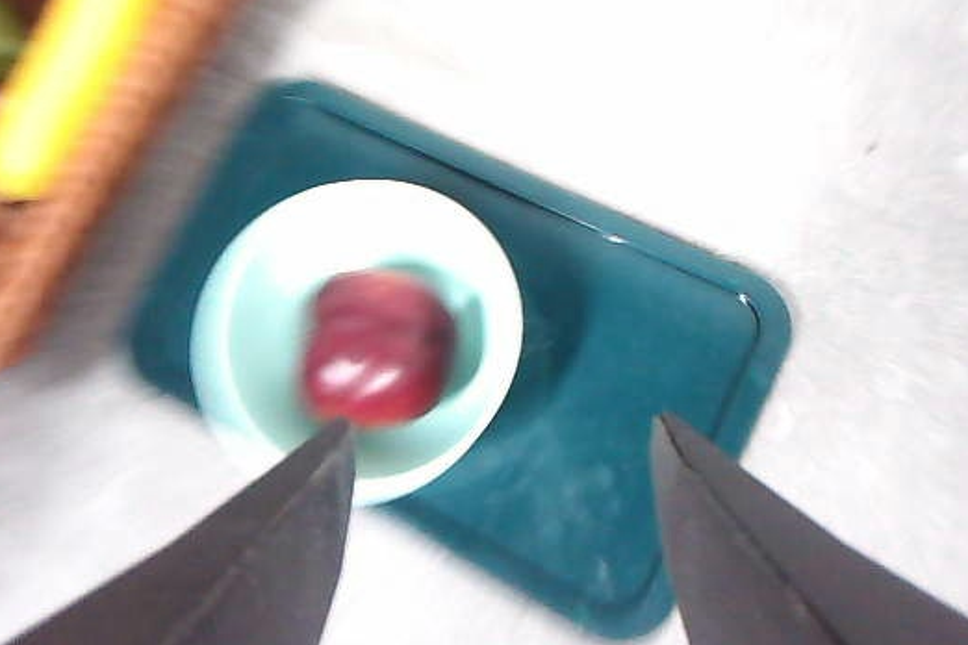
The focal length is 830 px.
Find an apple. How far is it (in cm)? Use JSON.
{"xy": [382, 330], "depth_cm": 31.5}
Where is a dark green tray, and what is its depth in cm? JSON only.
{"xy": [646, 323], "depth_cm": 35.6}
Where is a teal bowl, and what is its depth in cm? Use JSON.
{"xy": [355, 225], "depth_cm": 34.3}
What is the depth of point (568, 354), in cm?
35.8
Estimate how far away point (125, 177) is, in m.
0.395
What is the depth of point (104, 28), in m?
0.360
